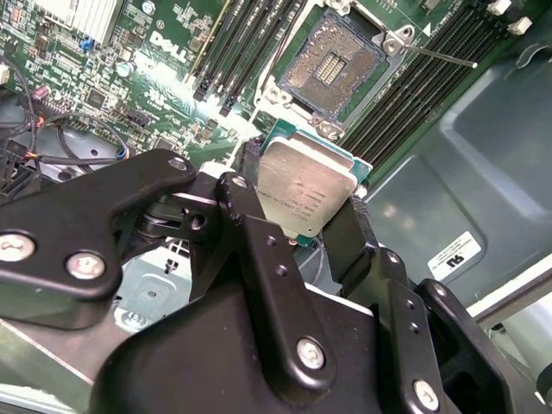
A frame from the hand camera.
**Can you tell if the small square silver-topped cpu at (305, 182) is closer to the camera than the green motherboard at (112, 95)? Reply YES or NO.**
YES

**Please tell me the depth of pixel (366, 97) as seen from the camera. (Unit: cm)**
24.7 cm

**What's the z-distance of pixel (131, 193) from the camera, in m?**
0.086 m

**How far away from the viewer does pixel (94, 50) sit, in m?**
0.233 m

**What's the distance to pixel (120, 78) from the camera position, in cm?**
24.4 cm

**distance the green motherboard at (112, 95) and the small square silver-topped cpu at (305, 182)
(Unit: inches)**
7.2 in

